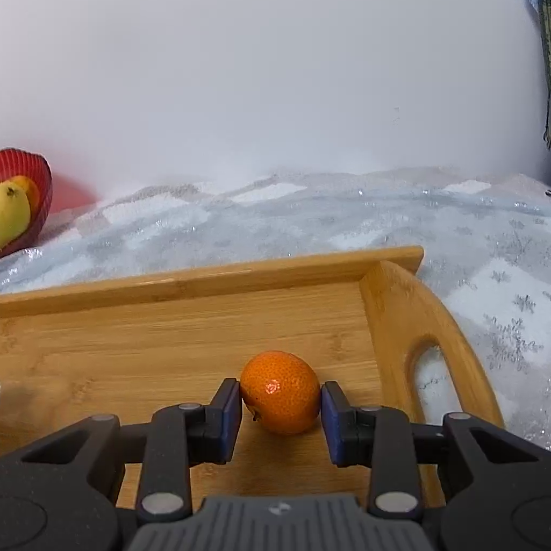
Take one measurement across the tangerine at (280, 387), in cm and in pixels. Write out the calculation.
Physical size: about 3.1 cm
Opposite edges: (280, 351), (280, 434)
Size in pixels = 434 - 351 = 83 px
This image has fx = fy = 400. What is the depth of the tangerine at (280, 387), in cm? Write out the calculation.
Depth = focal length * physical size / size in pixels = 400 * 3.1 / 83 = 14.9 cm
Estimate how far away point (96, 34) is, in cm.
42.2
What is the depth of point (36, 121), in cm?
49.2
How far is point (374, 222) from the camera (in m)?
0.34
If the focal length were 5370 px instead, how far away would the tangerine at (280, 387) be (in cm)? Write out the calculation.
Depth = focal length * physical size / size in pixels = 5370 * 3.1 / 83 = 200.6 cm
